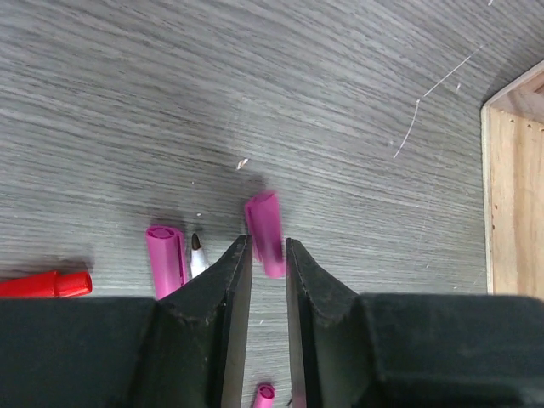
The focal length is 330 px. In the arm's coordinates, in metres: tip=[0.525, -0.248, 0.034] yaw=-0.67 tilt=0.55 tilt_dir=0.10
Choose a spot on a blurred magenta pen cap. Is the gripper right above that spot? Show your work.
Blurred magenta pen cap: at (264, 225)
Spot straight below the gripper: (267, 243)
Error right in the picture ≈ -0.002 m
Error up in the picture ≈ 0.010 m
Picture right, in the arm's axes = (cos(yaw), sin(yaw)) = (cos(-0.67), sin(-0.67)) = (0.784, -0.621)
Picture up, in the arm's axes = (-sin(yaw), cos(yaw)) = (0.621, 0.784)
Move = error right * picture right + error up * picture up = -0.002 * (0.784, -0.621) + 0.010 * (0.621, 0.784) = (0.005, 0.009) m
New position = tip + move = (0.525, -0.248) + (0.005, 0.009) = (0.530, -0.239) m
Distance to move = sqrt(0.005^2 + 0.009^2) = 0.010 m
Lined up (within 0.02 m)? 0.010 < 0.02, so yes
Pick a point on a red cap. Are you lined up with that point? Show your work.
Red cap: at (42, 283)
Spot straight below the gripper: (267, 243)
Error right in the picture ≈ -0.087 m
Error up in the picture ≈ 0.004 m
Picture right, in the arm's axes = (cos(yaw), sin(yaw)) = (cos(-0.67), sin(-0.67)) = (0.784, -0.621)
Picture up, in the arm's axes = (-sin(yaw), cos(yaw)) = (0.621, 0.784)
Move = error right * picture right + error up * picture up = -0.087 * (0.784, -0.621) + 0.004 * (0.621, 0.784) = (-0.066, 0.057) m
New position = tip + move = (0.525, -0.248) + (-0.066, 0.057) = (0.459, -0.191) m
Distance to move = sqrt((-0.066)^2 + 0.057^2) = 0.087 m
Lined up (within 0.02 m)? 0.087 >= 0.02, so no
